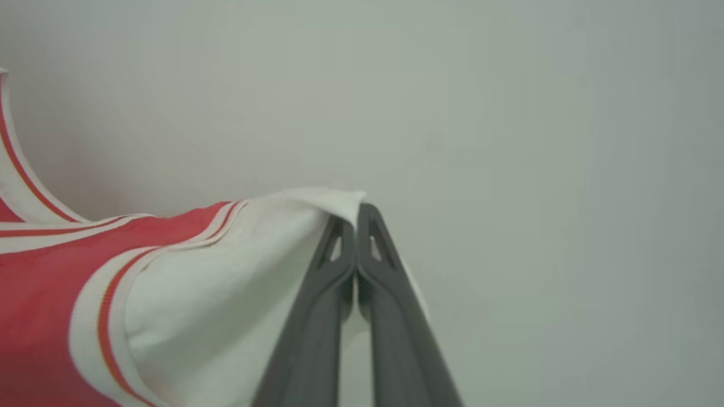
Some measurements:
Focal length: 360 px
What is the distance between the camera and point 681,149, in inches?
10.2

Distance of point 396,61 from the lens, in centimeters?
24.6

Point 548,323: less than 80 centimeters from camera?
yes

